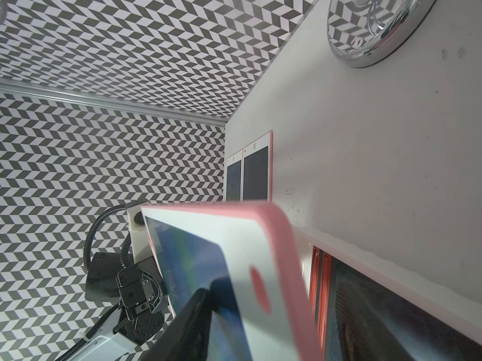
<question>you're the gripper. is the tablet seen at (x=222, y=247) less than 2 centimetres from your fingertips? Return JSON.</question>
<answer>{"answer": false}</answer>
